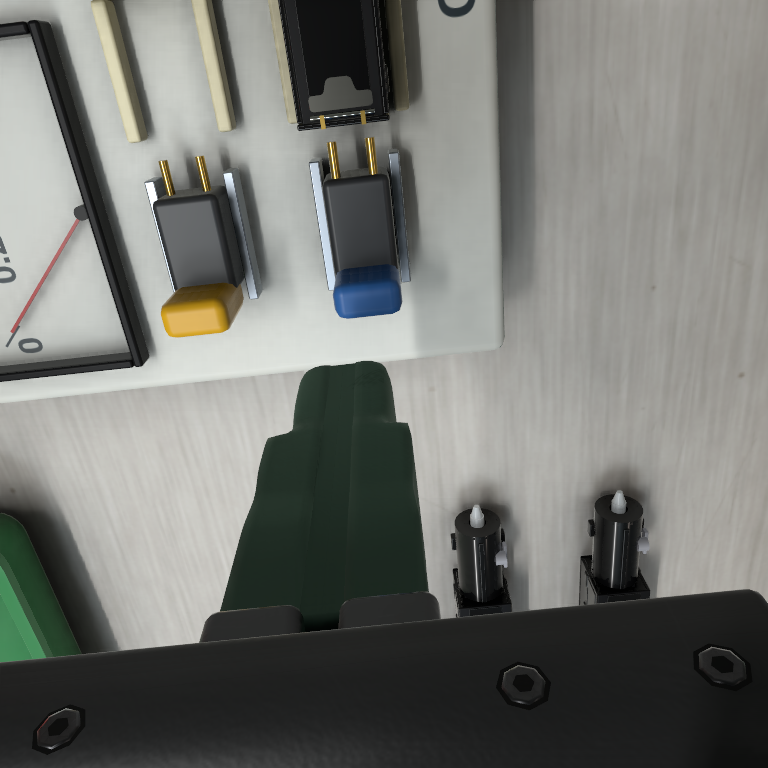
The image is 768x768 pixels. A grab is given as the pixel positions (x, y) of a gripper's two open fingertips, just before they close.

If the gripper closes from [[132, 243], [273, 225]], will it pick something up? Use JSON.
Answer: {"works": true}

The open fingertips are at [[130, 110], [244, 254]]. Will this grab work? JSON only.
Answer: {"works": false, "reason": "finger_hits_object"}

